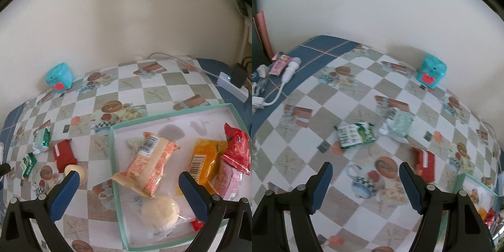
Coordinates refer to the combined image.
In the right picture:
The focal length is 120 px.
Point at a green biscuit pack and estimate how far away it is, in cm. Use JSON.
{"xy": [356, 134], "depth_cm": 22.7}
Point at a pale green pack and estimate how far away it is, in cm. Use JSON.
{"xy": [397, 124], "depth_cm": 24.2}
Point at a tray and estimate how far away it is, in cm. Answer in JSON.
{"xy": [460, 184], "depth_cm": 20.4}
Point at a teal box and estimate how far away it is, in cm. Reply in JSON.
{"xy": [431, 73], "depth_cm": 28.5}
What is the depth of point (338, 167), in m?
0.22
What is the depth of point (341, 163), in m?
0.23
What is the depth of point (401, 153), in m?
0.25
